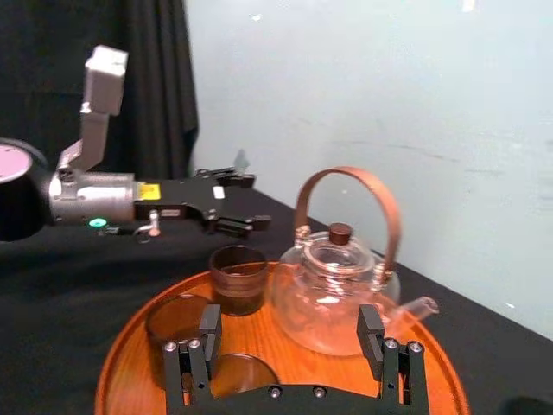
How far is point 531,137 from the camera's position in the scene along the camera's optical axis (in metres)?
0.392

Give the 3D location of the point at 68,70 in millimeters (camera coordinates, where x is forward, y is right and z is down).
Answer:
(863, -538, -365)

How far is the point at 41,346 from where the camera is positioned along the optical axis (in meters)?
0.353

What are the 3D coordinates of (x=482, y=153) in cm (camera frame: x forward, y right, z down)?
(43.7, 26.4, -7.7)

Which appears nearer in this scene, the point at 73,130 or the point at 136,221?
the point at 136,221

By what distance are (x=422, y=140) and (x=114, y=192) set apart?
41.8 cm

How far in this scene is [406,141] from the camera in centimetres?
51.7

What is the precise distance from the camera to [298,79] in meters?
0.668

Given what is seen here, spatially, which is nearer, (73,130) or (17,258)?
(17,258)

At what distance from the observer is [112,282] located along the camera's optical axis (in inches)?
18.28

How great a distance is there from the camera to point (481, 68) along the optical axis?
1.370 ft

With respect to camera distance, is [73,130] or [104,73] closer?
[104,73]

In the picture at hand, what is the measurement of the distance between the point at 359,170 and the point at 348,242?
7.8 centimetres

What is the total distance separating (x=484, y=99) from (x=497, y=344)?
0.295 m

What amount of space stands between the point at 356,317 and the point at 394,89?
35.4 cm

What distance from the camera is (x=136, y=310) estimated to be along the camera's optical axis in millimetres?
413

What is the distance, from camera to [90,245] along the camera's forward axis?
0.552 metres

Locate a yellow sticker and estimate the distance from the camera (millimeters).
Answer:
(151, 193), 385 millimeters
